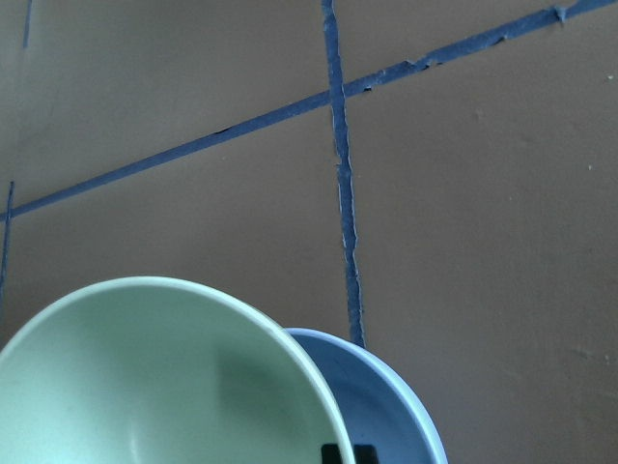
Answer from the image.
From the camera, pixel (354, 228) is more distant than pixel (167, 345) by 80 mm.
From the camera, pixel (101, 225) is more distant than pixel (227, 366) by 209 mm.
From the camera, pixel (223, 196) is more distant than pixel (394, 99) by 59 mm.
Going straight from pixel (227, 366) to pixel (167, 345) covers 27 mm.
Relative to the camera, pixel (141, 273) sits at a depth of 359 mm.
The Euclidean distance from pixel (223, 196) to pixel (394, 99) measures 139 mm.
